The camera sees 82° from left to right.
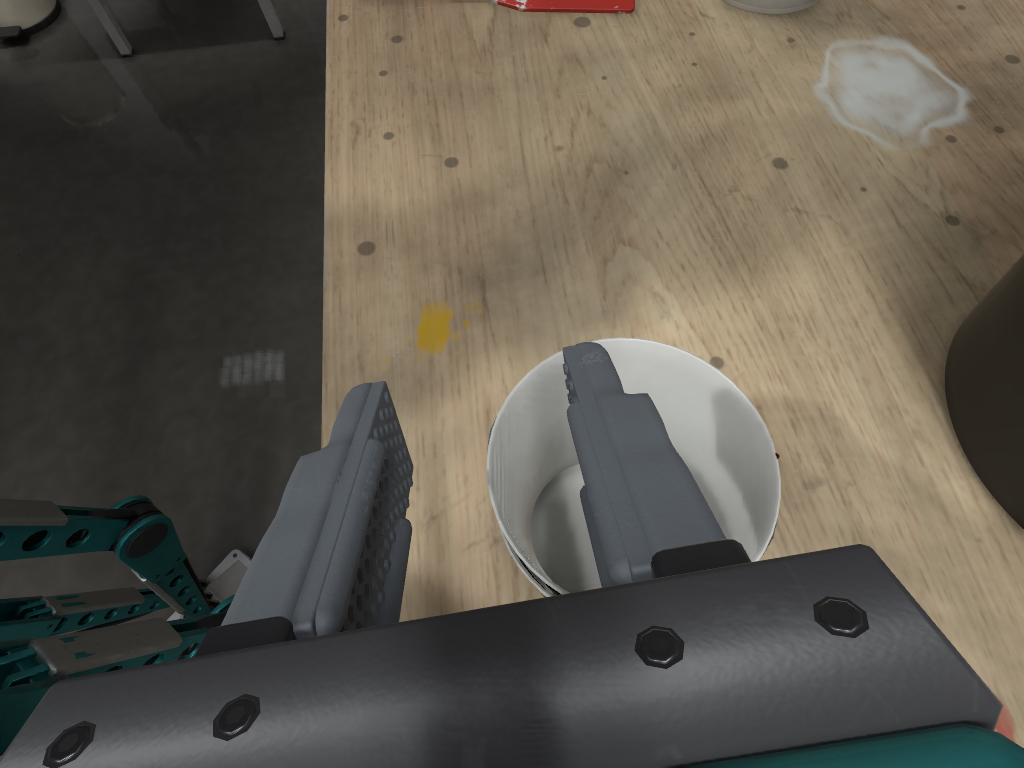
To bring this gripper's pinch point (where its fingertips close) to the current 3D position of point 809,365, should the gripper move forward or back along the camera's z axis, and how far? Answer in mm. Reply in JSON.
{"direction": "forward", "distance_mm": 208}

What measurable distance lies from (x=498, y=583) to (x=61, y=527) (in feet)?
2.009

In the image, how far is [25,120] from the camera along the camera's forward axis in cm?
180.9

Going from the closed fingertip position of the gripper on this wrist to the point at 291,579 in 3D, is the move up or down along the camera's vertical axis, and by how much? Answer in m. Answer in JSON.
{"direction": "down", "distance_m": 0.023}

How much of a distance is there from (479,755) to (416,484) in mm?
290

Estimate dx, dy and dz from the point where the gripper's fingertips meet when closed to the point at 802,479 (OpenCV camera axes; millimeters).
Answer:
(171, 47, 177)

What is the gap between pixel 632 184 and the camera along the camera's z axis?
1.411ft

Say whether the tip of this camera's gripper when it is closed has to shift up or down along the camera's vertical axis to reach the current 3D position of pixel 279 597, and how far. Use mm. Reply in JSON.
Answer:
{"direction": "down", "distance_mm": 25}

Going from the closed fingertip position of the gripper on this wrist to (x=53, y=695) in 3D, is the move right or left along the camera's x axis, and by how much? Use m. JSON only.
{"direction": "left", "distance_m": 0.044}

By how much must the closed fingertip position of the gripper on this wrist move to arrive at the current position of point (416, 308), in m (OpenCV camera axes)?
(-0.056, -0.057, 0.235)

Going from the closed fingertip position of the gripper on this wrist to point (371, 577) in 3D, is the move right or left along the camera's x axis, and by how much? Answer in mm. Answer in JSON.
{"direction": "left", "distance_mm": 19}

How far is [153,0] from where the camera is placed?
2.061 metres

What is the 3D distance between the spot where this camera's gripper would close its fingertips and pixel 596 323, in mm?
239

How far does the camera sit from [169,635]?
1.924 feet

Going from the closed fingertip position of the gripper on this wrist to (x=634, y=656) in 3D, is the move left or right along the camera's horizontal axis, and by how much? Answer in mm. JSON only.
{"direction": "right", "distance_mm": 19}

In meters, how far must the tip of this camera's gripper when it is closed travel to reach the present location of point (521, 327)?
0.231

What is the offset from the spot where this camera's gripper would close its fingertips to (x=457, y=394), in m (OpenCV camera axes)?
(-0.026, 0.000, 0.207)

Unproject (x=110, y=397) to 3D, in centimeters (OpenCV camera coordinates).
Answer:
(-94.8, 3.2, 137.9)

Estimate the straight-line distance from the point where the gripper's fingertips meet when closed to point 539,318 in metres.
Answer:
0.235

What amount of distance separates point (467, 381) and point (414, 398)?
1.35 inches
